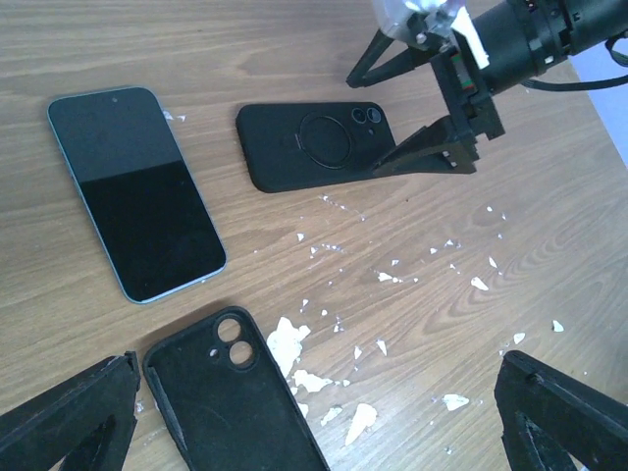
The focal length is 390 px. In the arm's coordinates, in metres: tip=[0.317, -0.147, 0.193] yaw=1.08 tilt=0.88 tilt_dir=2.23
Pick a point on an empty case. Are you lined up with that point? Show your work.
Empty case: at (231, 397)
Where the gripper would land if lowered vertically: (194, 375)
Offset right in the image ≈ 0.025 m
Offset up in the image ≈ -0.015 m
Image right, in the arm's axes = (cos(yaw), sin(yaw)) = (cos(1.08), sin(1.08)) = (0.471, 0.882)
Image up, in the arm's axes = (-sin(yaw), cos(yaw)) = (-0.882, 0.471)
Move = offset right · image right + offset up · image up = 0.025 · (0.471, 0.882) + (-0.015) · (-0.882, 0.471) = (0.025, 0.015) m
New position = tip + move = (0.317, -0.147) + (0.025, 0.015) = (0.342, -0.132) m
Length of the move = √(0.025² + 0.015²) = 0.029 m
Lined up (within 0.02 m)? 0.029 ≥ 0.02, so no
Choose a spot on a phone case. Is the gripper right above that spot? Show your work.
Phone case: at (304, 147)
Where the gripper would land if lowered vertically: (194, 375)
Offset right in the image ≈ 0.073 m
Offset up in the image ≈ 0.178 m
Image right, in the arm's axes = (cos(yaw), sin(yaw)) = (cos(1.08), sin(1.08)) = (0.471, 0.882)
Image up, in the arm's axes = (-sin(yaw), cos(yaw)) = (-0.882, 0.471)
Move = offset right · image right + offset up · image up = 0.073 · (0.471, 0.882) + 0.178 · (-0.882, 0.471) = (-0.123, 0.148) m
New position = tip + move = (0.317, -0.147) + (-0.123, 0.148) = (0.194, 0.001) m
Length of the move = √((-0.123)² + 0.148²) = 0.192 m
Lined up (within 0.02 m)? 0.192 ≥ 0.02, so no
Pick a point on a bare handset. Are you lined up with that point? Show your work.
Bare handset: at (134, 191)
Where the gripper would land if lowered vertically: (194, 375)
Offset right in the image ≈ -0.050 m
Offset up in the image ≈ 0.116 m
Image right, in the arm's axes = (cos(yaw), sin(yaw)) = (cos(1.08), sin(1.08)) = (0.471, 0.882)
Image up, in the arm's axes = (-sin(yaw), cos(yaw)) = (-0.882, 0.471)
Move = offset right · image right + offset up · image up = -0.050 · (0.471, 0.882) + 0.116 · (-0.882, 0.471) = (-0.126, 0.011) m
New position = tip + move = (0.317, -0.147) + (-0.126, 0.011) = (0.191, -0.136) m
Length of the move = √((-0.126)² + 0.011²) = 0.126 m
Lined up (within 0.02 m)? 0.126 ≥ 0.02, so no
